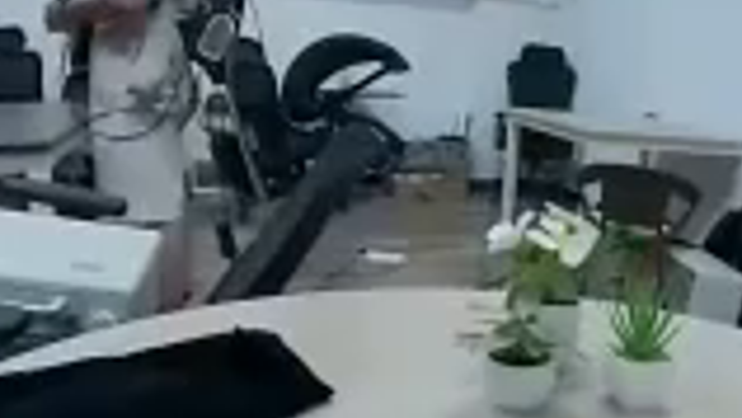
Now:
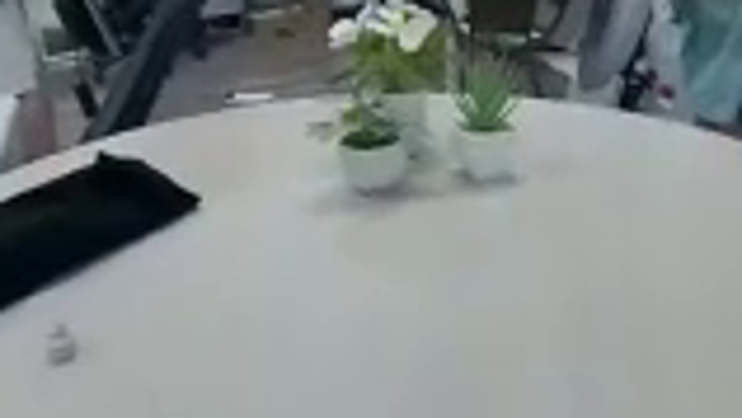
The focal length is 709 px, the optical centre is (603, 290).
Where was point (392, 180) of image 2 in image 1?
[537, 401]
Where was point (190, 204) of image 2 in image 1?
[323, 396]
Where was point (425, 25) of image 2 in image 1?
[587, 240]
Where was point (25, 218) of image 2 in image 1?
[149, 379]
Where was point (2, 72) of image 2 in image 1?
[149, 199]
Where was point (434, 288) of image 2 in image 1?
out of view
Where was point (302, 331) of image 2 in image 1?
out of view
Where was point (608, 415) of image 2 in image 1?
out of view
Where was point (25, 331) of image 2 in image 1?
out of view
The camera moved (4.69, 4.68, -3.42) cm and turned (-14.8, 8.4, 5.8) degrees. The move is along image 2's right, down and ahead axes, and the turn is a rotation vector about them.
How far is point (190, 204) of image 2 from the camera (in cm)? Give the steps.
Match in image 1: (323, 396)
Lens distortion: too large to triangulate
Depth by eye ~ 55.2 cm
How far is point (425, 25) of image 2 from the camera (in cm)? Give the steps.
Match in image 1: (587, 240)
Lens distortion: too large to triangulate
Depth by eye ~ 61.0 cm
